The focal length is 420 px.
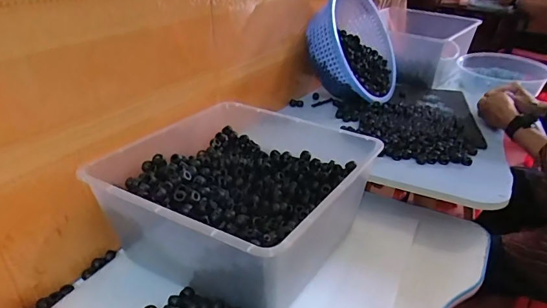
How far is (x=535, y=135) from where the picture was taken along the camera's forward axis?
2.449 feet

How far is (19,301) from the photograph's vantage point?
511mm

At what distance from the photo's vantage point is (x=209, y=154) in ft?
2.237

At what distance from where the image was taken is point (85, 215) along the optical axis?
568 millimetres

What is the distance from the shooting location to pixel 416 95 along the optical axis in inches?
39.75

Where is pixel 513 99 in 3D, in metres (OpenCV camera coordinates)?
(0.528, -0.121, 0.885)

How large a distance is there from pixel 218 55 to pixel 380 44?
0.504 m

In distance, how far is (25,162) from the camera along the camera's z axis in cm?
48.1

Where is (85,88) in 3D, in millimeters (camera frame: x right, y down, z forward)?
(-227, -79, 535)

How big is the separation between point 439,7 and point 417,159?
6.437ft

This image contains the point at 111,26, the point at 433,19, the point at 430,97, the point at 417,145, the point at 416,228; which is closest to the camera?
the point at 111,26

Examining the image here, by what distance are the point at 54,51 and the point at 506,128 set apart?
30.47 inches

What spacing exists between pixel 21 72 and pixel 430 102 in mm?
814

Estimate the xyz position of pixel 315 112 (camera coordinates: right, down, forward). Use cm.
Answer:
(10.0, -9.5, 97.0)

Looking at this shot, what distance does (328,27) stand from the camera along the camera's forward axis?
2.942ft

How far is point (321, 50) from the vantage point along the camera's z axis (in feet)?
3.021

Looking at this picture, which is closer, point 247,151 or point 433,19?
point 247,151

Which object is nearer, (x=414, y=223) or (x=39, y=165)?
(x=39, y=165)

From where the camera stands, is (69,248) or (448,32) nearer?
(69,248)

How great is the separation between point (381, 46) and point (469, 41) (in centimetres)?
26.2

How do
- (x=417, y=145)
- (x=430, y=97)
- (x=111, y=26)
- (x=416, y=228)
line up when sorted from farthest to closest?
1. (x=430, y=97)
2. (x=417, y=145)
3. (x=416, y=228)
4. (x=111, y=26)

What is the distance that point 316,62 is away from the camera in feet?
3.137

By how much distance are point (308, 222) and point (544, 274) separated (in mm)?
568
